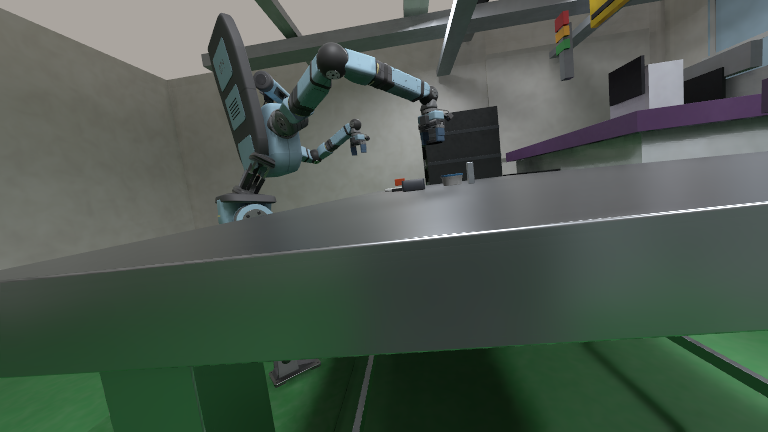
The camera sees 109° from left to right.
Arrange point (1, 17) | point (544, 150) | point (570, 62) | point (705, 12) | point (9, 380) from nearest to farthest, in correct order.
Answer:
point (9, 380) < point (570, 62) < point (544, 150) < point (1, 17) < point (705, 12)

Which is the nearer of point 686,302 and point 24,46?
point 686,302

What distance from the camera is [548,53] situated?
6.268 metres

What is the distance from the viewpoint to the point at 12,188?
4.176 m

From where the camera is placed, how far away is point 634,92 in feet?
11.433

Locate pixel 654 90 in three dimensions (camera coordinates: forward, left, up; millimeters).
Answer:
(3321, -3247, 1506)

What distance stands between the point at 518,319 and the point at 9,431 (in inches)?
85.84

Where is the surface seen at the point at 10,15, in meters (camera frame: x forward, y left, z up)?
(4.367, 5.896, 3.165)

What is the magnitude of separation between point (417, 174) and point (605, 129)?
14.694 feet

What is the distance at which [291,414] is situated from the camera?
1090 millimetres

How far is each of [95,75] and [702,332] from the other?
27.786 feet

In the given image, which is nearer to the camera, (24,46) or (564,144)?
(564,144)

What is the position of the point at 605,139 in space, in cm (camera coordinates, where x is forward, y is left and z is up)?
(266.9, -213.7, 73.8)

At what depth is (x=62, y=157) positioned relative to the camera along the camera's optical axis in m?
4.828

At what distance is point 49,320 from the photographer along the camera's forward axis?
0.519 ft

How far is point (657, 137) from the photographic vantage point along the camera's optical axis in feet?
7.809

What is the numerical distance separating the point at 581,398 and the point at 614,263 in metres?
1.253

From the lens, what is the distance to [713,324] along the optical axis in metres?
0.127

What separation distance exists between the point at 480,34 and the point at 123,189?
8.558 metres

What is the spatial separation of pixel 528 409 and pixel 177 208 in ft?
27.792

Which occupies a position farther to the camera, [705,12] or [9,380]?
[705,12]

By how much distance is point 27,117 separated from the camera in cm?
443.3

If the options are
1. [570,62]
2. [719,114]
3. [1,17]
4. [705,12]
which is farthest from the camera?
[705,12]
